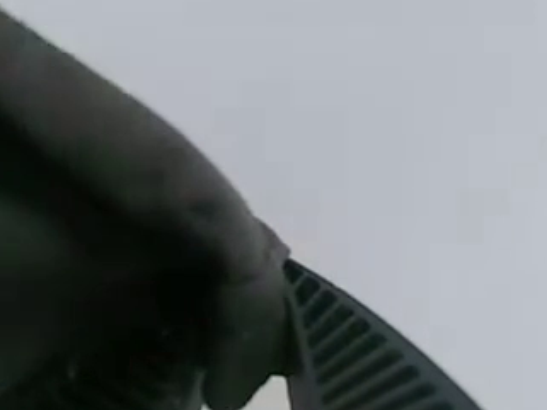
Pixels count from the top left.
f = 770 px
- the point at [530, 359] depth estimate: 47.2 cm
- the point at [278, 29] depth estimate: 46.4 cm
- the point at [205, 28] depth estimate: 46.9 cm
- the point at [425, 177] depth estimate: 46.5 cm
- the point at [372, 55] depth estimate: 46.0 cm
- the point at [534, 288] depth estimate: 46.6 cm
